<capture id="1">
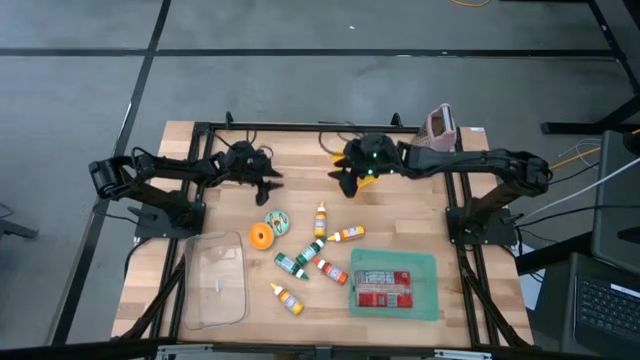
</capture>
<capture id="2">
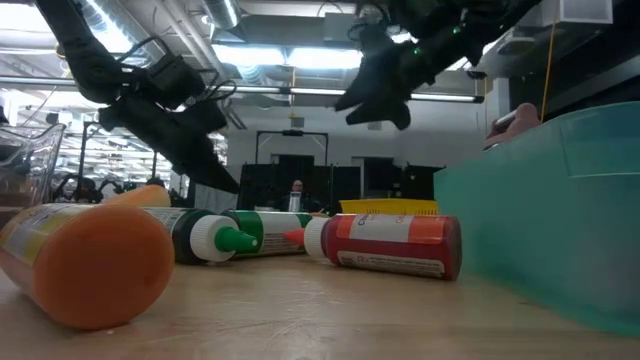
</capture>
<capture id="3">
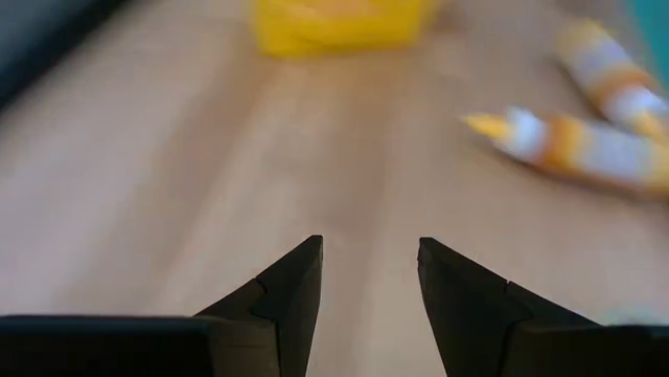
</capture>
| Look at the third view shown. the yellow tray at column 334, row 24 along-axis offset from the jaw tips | 18.5 centimeters |
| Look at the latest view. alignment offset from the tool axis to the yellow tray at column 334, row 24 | 1.3 centimeters left, 8.7 centimeters up |
